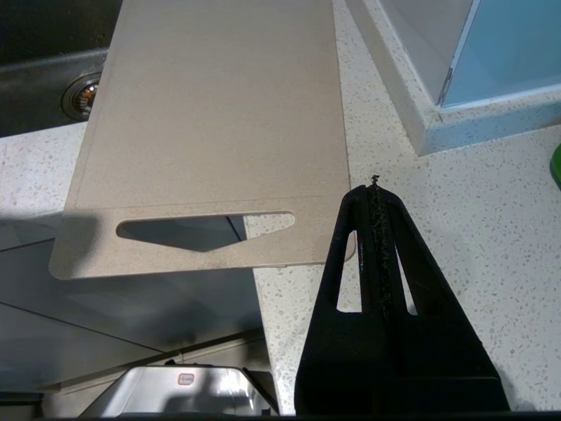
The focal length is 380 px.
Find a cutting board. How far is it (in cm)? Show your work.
Position in the image: (213, 141)
Endpoints: (83, 139), (344, 139)
Size in the image = 344 - 83 = 261 px
Physical size ~ 25.6 cm
Distance = focal length * physical size / size in the image = 380 * 25.6 / 261 = 37.3 cm
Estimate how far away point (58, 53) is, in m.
0.698
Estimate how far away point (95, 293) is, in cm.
54.9
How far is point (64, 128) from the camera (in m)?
0.382
